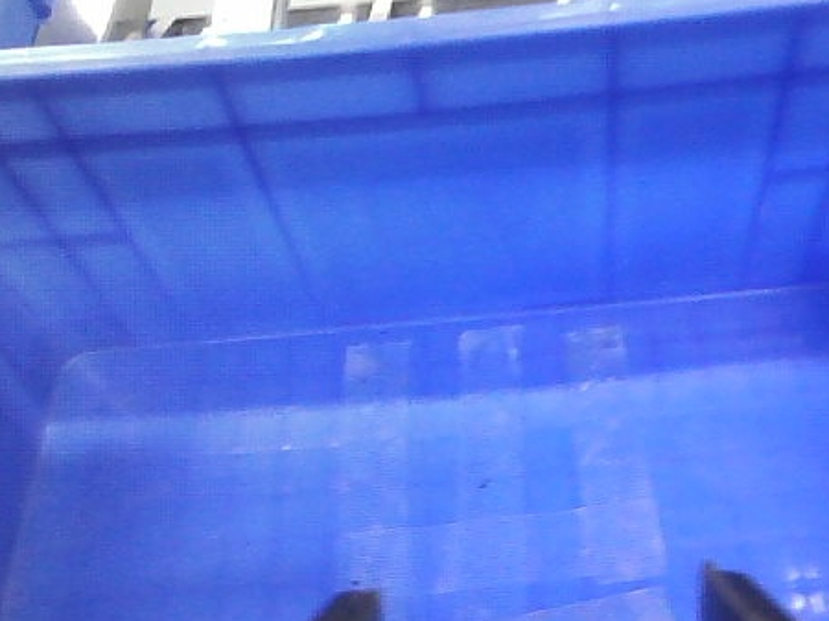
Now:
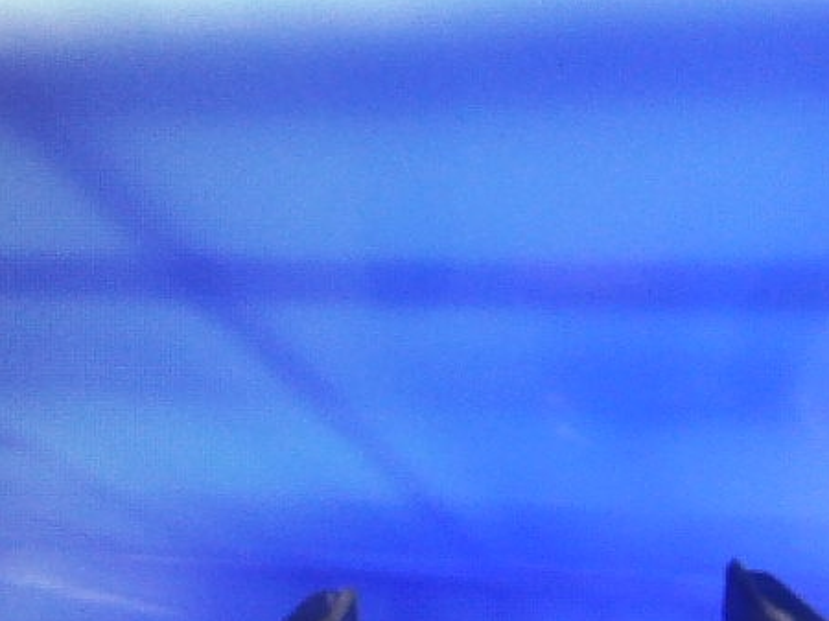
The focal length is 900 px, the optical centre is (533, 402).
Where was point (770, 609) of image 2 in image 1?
on the gripper
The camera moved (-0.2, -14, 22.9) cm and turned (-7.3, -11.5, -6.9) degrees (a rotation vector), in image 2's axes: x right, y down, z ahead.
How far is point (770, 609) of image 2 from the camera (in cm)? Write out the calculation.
Match in image 1: it moves with the camera, so can't triangulate
Estimated depth ≈ 10.1 cm
